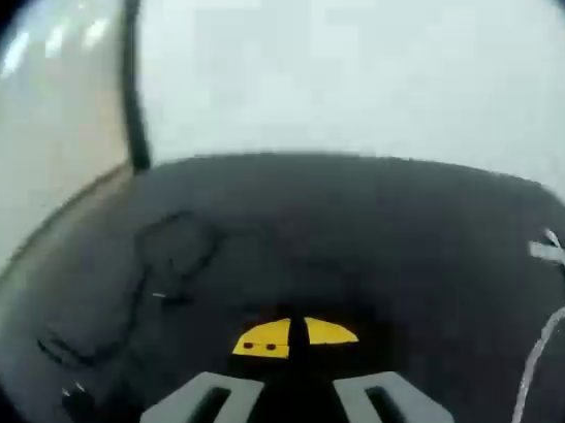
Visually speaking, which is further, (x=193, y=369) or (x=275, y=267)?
(x=275, y=267)

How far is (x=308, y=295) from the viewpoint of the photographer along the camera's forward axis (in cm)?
16.4

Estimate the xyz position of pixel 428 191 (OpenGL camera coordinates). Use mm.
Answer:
(237, 36, -300)

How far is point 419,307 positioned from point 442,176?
0.337m

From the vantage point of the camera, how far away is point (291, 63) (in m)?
0.358

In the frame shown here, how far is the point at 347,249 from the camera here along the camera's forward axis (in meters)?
0.209

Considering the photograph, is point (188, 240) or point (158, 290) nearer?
point (158, 290)

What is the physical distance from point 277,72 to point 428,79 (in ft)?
1.017

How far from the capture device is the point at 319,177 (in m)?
0.381

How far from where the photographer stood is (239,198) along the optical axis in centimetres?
33.9

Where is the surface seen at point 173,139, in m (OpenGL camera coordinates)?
(-0.270, 0.178, -0.470)

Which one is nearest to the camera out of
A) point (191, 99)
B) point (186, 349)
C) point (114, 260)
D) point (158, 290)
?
point (186, 349)

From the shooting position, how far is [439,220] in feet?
0.744

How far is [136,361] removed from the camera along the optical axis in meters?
0.109

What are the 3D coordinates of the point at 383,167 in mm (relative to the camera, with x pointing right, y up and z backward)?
(204, 92, -406)

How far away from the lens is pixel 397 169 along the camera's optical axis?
39.1 centimetres

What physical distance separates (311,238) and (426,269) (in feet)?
0.402

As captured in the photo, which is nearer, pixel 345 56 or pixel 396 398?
pixel 396 398

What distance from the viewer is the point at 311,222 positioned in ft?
0.852

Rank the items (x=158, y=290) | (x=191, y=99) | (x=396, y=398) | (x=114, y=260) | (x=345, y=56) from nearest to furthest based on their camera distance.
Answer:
(x=396, y=398)
(x=158, y=290)
(x=114, y=260)
(x=345, y=56)
(x=191, y=99)

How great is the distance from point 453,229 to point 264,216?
244 millimetres

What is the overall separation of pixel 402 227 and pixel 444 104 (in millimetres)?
338

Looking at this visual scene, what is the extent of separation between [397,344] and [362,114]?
1.316 ft
